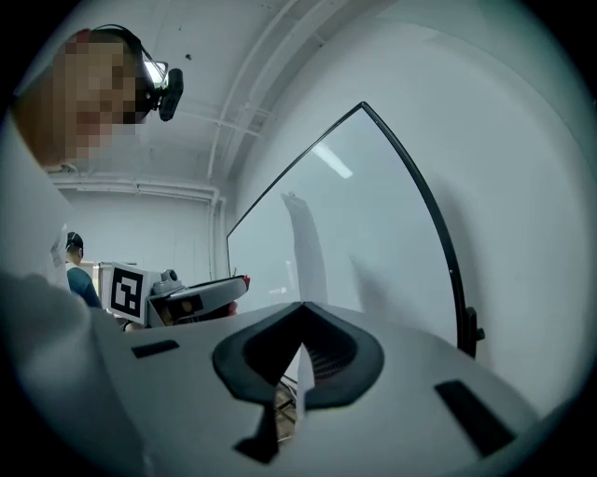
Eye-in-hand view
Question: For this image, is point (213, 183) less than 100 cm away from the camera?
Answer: Nope

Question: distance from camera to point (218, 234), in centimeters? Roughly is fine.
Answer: The range from the camera to point (218, 234) is 206 cm.

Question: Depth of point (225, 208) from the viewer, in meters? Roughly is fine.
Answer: Point (225, 208) appears at a camera distance of 2.22 m.

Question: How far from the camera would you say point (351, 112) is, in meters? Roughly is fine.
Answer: The z-distance from the camera to point (351, 112) is 0.32 m.

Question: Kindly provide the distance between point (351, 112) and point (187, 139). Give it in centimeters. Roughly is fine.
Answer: The vector from point (351, 112) to point (187, 139) has a length of 265 cm.

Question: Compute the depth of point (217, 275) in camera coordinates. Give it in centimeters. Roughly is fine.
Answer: Point (217, 275) has a depth from the camera of 187 cm.

